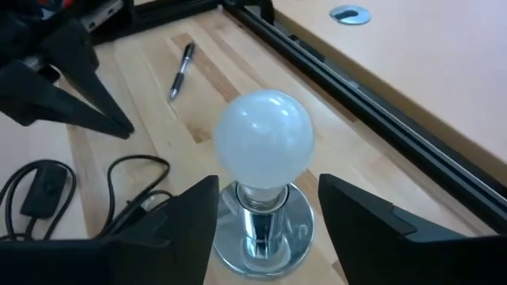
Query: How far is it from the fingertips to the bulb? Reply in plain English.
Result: 2.6 centimetres from the fingertips.
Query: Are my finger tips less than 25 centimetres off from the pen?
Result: No
